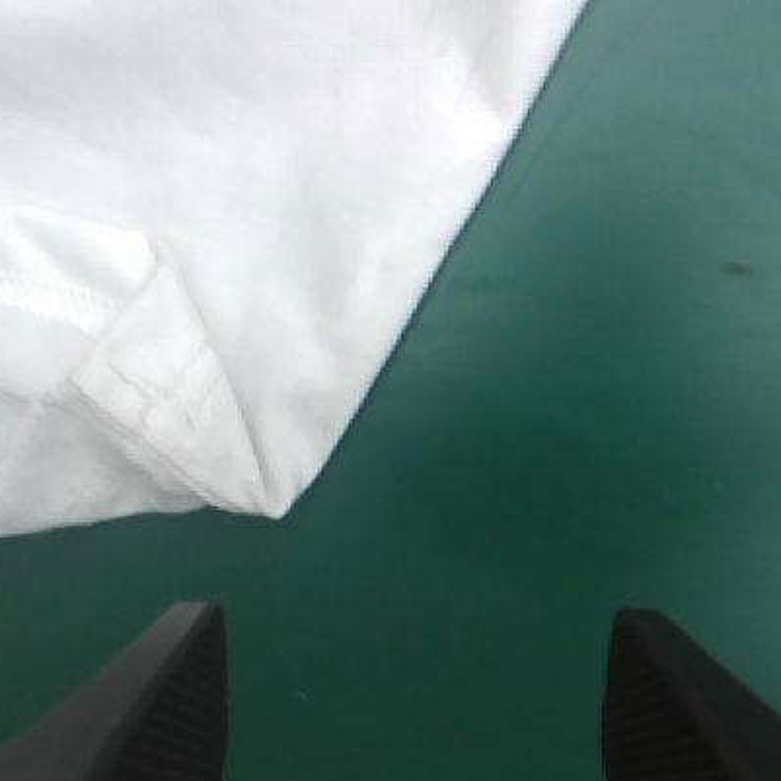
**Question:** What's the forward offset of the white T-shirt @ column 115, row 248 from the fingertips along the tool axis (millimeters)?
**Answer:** about 76 millimeters

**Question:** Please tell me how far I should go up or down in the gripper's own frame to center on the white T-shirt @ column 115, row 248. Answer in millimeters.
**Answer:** up by 40 millimeters

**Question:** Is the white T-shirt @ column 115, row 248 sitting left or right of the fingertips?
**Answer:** left

